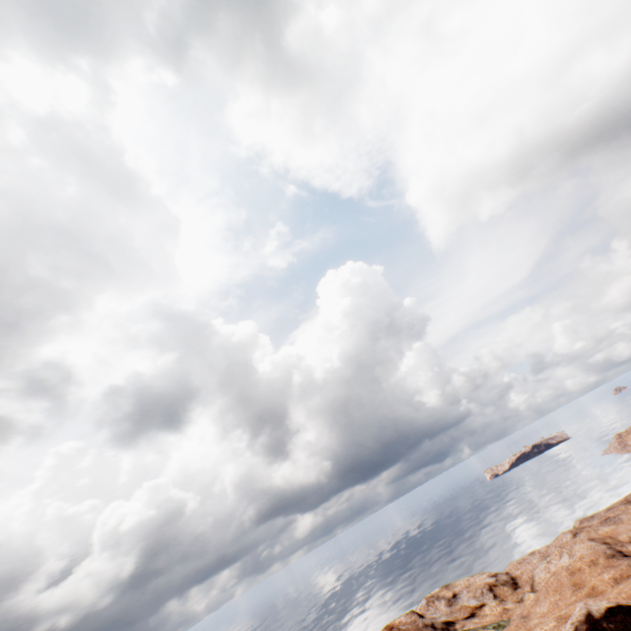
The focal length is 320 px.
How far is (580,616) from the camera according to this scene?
13.8 meters

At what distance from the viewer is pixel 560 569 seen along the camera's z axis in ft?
92.9

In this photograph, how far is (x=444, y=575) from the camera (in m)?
79.8

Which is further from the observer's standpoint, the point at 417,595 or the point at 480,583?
the point at 417,595

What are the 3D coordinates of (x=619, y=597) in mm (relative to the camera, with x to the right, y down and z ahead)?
(17157, 15934, 17797)

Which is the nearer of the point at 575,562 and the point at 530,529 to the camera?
the point at 575,562

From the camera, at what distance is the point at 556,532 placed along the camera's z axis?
6950 cm

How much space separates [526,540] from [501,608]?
200 ft

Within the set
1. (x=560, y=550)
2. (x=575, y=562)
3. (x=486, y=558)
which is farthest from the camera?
(x=486, y=558)

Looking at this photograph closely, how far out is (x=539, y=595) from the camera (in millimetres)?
27750

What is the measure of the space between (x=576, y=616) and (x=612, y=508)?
44.4m

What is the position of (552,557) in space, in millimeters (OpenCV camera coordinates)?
(25671, 26204, 34156)

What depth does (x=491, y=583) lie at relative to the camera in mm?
34031

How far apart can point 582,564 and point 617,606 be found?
1908 cm

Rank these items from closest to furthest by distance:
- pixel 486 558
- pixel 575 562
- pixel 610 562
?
pixel 610 562 < pixel 575 562 < pixel 486 558

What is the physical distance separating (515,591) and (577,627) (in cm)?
2616

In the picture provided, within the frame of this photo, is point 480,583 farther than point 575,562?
Yes

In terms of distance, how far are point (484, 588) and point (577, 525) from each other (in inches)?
759

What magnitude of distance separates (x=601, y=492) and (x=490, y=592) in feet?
229

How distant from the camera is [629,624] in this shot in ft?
43.7

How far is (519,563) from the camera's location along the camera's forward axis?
40500 mm

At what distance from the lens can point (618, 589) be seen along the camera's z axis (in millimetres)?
21484

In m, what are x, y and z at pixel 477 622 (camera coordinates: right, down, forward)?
(14.02, 26.56, 27.28)
